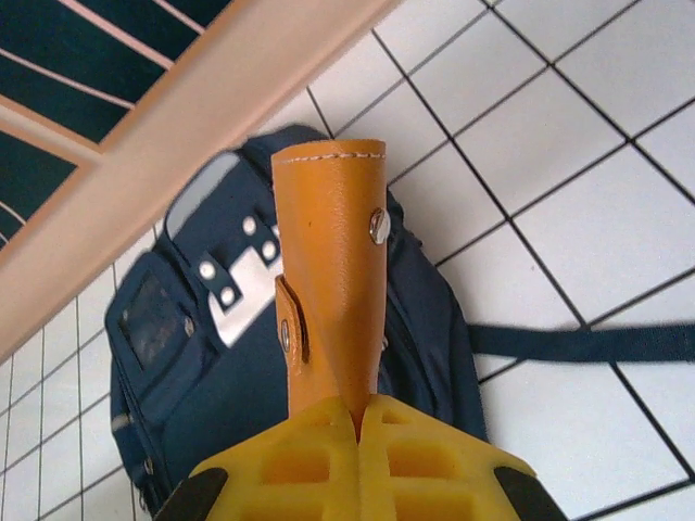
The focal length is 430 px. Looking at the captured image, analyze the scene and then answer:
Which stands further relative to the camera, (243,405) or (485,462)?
(243,405)

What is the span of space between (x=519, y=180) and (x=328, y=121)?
0.771 feet

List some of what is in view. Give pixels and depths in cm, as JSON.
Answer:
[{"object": "orange leather pouch", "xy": [331, 261], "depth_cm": 8.2}]

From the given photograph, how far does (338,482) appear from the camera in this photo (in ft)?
0.198

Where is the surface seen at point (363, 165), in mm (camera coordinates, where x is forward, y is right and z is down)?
(79, 3, -18)

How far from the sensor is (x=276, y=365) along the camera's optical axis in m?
0.354

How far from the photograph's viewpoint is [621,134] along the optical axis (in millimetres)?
317

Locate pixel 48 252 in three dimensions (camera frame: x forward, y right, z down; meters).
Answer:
(0.646, -0.455, -0.019)

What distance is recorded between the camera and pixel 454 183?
1.247 feet

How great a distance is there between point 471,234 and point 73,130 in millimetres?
483

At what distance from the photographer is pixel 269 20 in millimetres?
486

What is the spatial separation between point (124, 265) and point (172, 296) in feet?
0.821

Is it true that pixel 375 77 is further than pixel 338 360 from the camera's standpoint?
Yes

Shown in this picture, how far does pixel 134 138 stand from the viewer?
0.547 metres

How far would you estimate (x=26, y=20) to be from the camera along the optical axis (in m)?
0.415

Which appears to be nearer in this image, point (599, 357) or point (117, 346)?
point (599, 357)

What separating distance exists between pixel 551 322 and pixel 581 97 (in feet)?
0.606

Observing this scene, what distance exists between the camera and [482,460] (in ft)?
0.212
